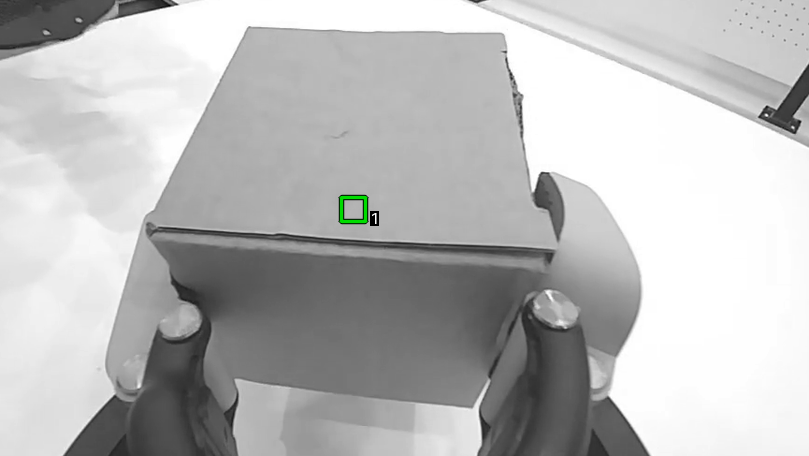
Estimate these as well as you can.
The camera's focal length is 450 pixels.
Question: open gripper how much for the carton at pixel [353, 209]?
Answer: ~8.0 centimeters

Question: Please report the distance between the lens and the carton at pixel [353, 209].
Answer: ~9.1 centimeters

